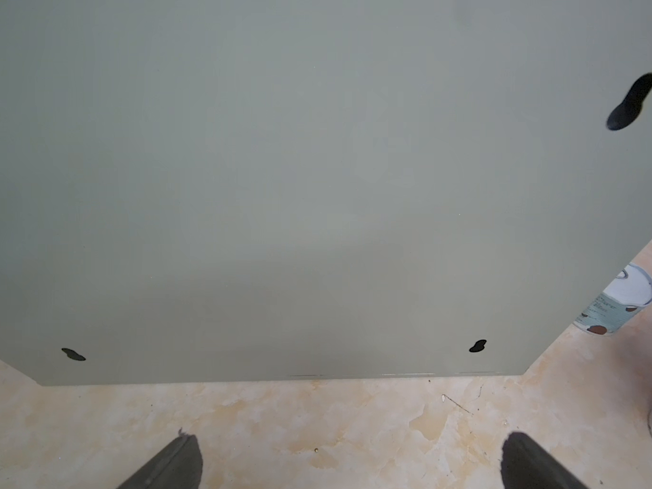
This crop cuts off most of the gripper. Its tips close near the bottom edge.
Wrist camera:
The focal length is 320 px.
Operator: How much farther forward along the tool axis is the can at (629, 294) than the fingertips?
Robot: approx. 9.7 inches
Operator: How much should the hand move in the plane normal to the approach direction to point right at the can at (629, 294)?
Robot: 12.7 inches to the right, 3.8 inches down
